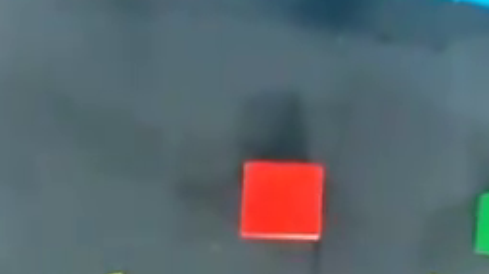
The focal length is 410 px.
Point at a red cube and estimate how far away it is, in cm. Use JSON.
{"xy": [284, 192], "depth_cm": 15.4}
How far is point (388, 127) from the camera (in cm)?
18.9
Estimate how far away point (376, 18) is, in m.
0.200
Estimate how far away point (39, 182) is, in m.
0.181
